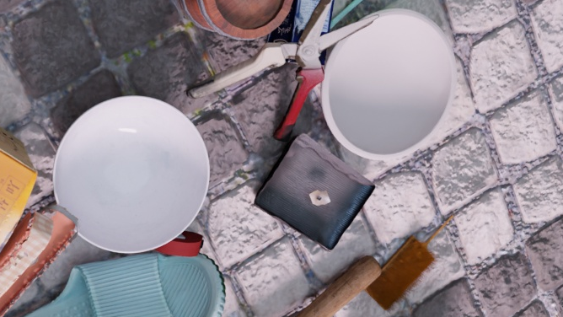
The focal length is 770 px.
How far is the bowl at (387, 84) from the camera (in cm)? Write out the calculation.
Edges: (388, 9), (387, 158)
True span: about 15.2 cm
Span in the image = sqrt((388 - 387)^2 + (158 - 9)^2) = 149 px
Distance from the camera = focal length * true span / span in the image = 770 * 15.2 / 149 = 78.6 cm
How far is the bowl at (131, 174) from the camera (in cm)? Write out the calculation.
Edges: (131, 96), (131, 253)
True span: about 14.9 cm
Span in the image = 253 - 96 = 157 px
Distance from the camera = focal length * true span / span in the image = 770 * 14.9 / 157 = 73.1 cm
